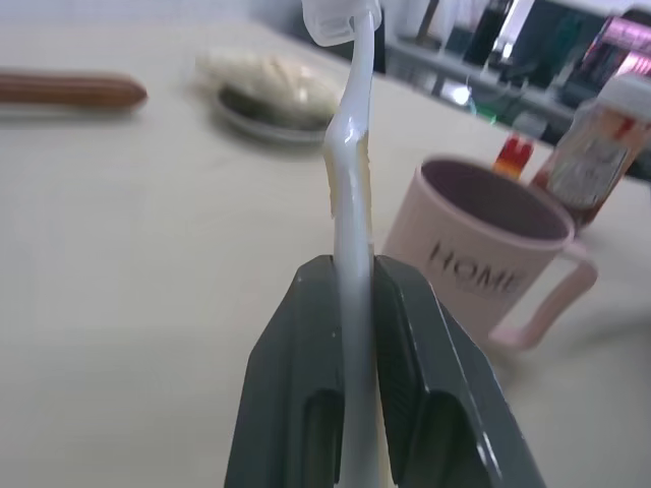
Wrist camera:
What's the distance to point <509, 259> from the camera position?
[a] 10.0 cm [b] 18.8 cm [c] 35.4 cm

[b] 18.8 cm

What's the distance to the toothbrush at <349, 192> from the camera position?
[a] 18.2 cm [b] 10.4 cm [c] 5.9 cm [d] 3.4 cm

[b] 10.4 cm

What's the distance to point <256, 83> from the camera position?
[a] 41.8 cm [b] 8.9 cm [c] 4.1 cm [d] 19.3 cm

[a] 41.8 cm

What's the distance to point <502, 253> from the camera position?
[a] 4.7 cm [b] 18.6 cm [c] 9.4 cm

[b] 18.6 cm

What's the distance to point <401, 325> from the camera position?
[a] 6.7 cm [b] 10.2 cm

[a] 6.7 cm

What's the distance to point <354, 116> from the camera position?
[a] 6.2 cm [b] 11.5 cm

[b] 11.5 cm

